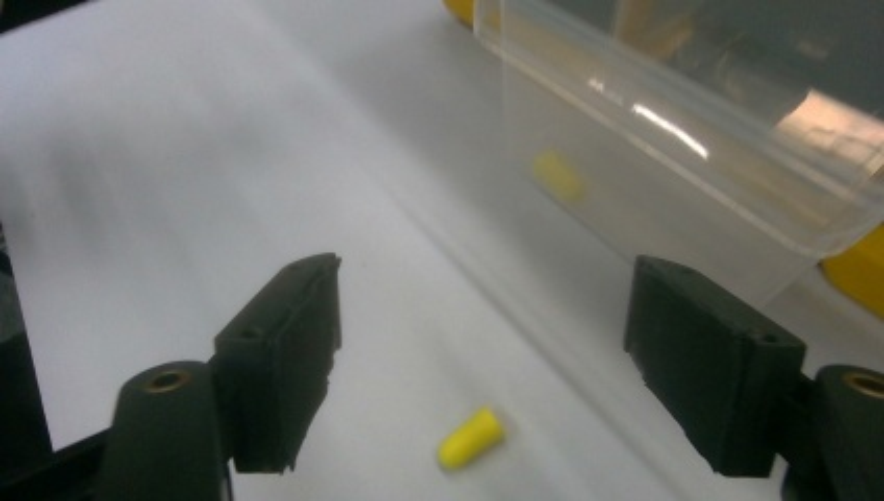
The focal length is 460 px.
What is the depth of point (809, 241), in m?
0.093
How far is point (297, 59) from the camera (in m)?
0.298
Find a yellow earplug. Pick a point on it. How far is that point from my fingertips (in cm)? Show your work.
Where the fingertips would meet: at (477, 276), depth ≈ 11.2 cm
Yellow earplug: at (472, 439), depth ≈ 15.7 cm
Forward = object depth − fingertip depth = 15.7 − 11.2 = 4.5 cm
Right of the fingertips ≈ 0.2 cm
Down from the fingertips ≈ 5.9 cm
Straight-line distance = √(forward² + right² + down²) = √(4.5² + 0.2² + 5.9²) = 7.4 cm
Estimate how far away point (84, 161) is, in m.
0.265
